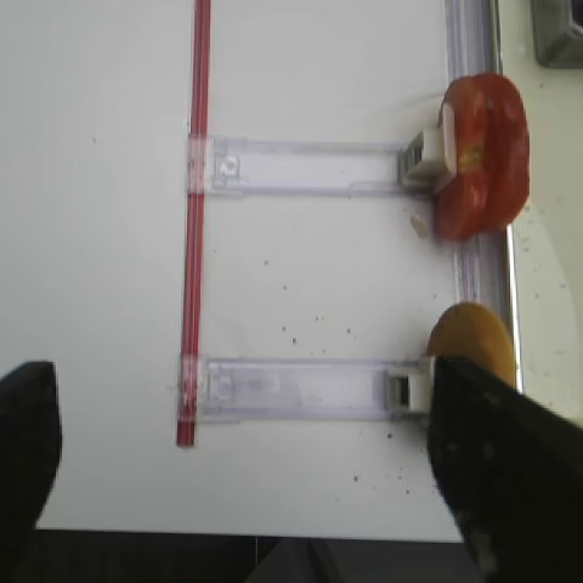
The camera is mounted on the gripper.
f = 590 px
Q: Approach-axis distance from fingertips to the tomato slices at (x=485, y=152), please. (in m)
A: 0.214
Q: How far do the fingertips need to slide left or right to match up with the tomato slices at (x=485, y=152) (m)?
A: right by 0.131
